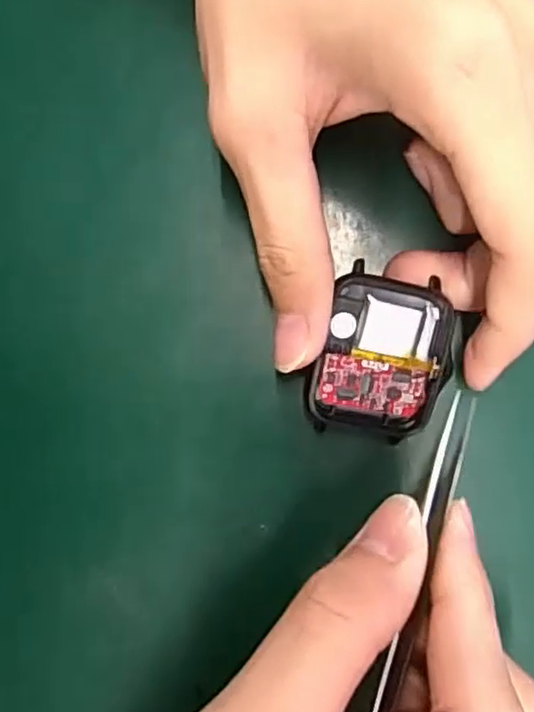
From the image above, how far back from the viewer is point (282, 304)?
0.588 feet

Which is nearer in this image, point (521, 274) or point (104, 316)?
point (521, 274)

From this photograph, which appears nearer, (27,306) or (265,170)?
(265,170)

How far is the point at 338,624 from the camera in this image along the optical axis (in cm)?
14.6

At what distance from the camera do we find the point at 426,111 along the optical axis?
140mm

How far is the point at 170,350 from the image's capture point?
223 mm

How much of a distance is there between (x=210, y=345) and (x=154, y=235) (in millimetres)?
40

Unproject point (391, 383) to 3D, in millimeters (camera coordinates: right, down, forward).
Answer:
(37, 7, 191)

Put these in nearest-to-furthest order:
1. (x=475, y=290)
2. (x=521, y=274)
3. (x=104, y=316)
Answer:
(x=521, y=274), (x=475, y=290), (x=104, y=316)

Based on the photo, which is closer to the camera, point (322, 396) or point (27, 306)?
point (322, 396)

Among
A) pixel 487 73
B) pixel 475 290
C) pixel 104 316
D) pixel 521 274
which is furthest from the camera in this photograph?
pixel 104 316

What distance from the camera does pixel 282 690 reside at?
0.470 ft

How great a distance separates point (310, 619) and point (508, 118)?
114mm

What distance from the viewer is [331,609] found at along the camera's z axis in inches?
5.83

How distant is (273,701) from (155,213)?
5.39 inches

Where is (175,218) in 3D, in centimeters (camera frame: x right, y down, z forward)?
(-2.7, -4.4, 20.8)

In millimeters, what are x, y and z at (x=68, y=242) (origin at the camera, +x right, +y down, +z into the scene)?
(-62, -38, 217)

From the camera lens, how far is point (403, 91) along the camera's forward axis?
0.141 meters

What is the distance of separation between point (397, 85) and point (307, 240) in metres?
0.045

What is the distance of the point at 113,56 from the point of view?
0.209 m

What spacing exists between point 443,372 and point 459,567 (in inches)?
2.16

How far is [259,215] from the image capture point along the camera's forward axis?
0.171m

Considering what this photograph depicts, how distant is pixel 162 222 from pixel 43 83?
0.060 metres
